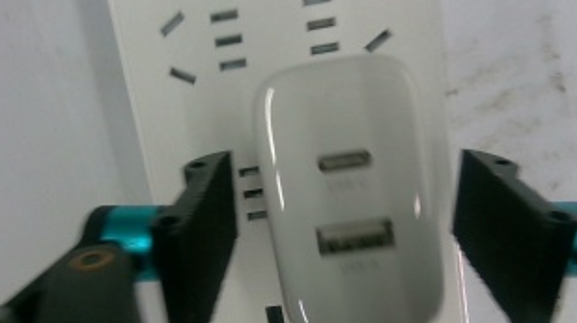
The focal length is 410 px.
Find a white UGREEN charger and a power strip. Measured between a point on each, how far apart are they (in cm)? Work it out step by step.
White UGREEN charger: at (350, 206), depth: about 10.6 cm
Power strip: at (210, 32), depth: about 10.9 cm
Offset in the image plane: about 6.0 cm
Depth offset = 10.9 - 10.6 = 0.3 cm
Total distance = sqrt(offset in the image plane^2 + depth offset^2) = sqrt(6.0^2 + 0.3^2) = 6.0 cm
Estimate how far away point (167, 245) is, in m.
0.071
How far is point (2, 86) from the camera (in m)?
0.143
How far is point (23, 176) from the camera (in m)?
0.148
